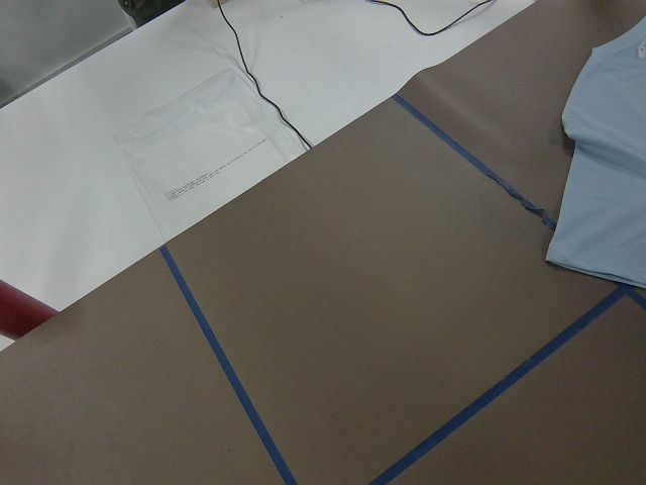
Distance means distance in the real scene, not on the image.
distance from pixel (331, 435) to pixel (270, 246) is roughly 24.6 cm
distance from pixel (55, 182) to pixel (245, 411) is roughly 65.6 cm
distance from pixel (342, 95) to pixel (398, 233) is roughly 39.4 cm
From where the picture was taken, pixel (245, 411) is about 51.4 cm away.
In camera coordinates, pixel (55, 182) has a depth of 90.3 cm.
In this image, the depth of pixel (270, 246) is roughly 61.3 cm.
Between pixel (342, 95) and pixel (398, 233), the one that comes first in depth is pixel (398, 233).
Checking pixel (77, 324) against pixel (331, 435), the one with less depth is pixel (331, 435).
